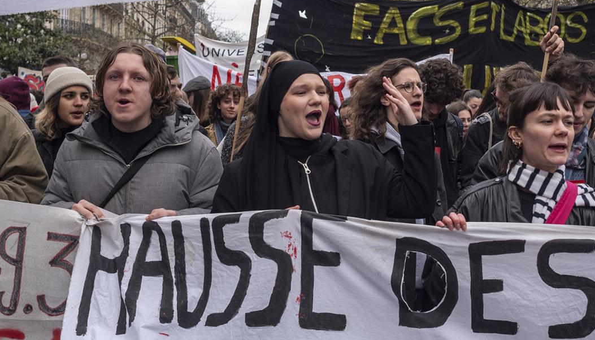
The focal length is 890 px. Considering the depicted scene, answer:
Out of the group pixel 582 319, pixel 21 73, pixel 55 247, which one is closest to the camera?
pixel 582 319

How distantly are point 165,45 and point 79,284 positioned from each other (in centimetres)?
1861

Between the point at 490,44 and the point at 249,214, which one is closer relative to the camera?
the point at 249,214

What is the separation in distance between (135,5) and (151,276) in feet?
68.2

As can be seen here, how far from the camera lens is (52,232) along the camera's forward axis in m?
3.40

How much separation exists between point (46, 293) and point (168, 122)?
0.79 meters

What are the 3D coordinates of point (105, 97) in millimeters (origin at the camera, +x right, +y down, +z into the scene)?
(-740, -281, 3476)

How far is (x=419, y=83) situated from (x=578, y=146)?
0.77 meters

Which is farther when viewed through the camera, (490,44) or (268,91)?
(490,44)

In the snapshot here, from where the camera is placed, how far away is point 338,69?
7.01 metres

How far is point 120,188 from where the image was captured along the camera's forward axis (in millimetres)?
3393

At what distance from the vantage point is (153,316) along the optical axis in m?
3.14

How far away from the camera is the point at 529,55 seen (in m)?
6.90

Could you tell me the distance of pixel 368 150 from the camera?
129 inches

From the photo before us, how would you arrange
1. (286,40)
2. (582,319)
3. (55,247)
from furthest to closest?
(286,40) > (55,247) > (582,319)

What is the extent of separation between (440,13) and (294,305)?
14.6ft

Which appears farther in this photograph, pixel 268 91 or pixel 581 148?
pixel 581 148

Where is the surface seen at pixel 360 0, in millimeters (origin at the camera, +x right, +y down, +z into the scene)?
(508, -1371, 7114)

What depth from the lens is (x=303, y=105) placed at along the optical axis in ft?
10.2

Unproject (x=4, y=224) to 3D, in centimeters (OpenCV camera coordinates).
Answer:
(-111, 20, 345)

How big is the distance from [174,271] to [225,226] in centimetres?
25

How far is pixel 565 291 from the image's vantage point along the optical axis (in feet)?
9.49

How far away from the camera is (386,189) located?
3237 mm
